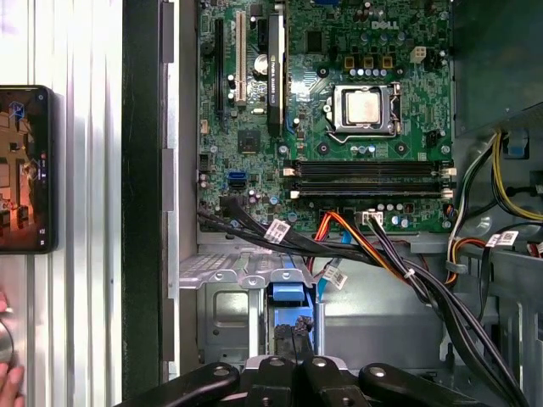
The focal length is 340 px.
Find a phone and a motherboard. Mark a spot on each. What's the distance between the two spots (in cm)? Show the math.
Phone: at (22, 170), depth: about 32.5 cm
Motherboard: at (332, 111), depth: about 32.0 cm
Difference across the image: about 30.7 cm
Depth difference = 32.5 - 32.0 = 0.5 cm
Straight-line distance = sqrt(difference across the image^2 + depth difference^2) = sqrt(30.7^2 + 0.5^2) = 30.7 cm
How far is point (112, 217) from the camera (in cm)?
33.9
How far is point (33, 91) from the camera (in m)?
0.325
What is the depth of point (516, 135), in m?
0.330
